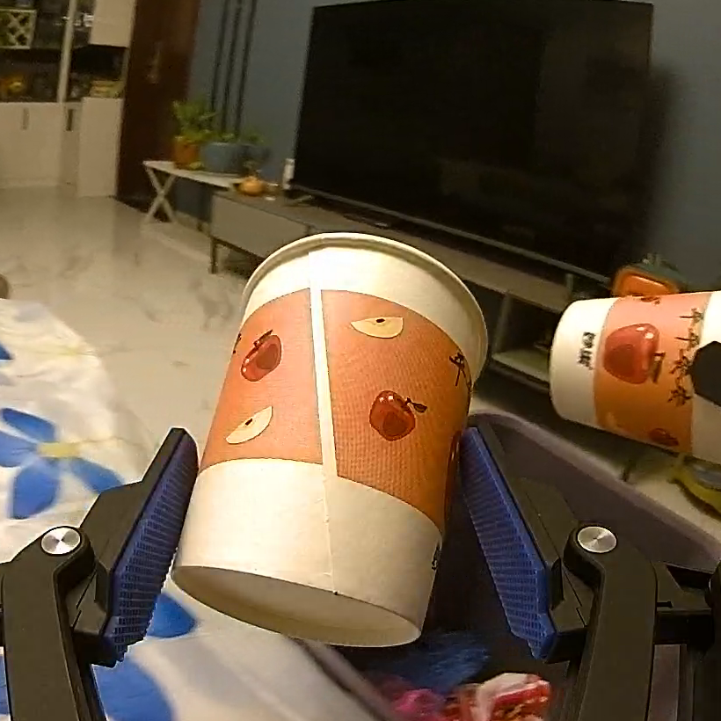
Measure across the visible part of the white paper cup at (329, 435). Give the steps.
Physical span ≈ 5.1 cm
Endpoints: (215, 408), (454, 465)
Span in the image = sqrt((454 - 215)^2 + (465 - 408)^2) = 246 px
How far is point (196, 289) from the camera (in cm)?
224.5
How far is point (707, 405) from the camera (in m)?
0.146
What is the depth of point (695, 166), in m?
1.288
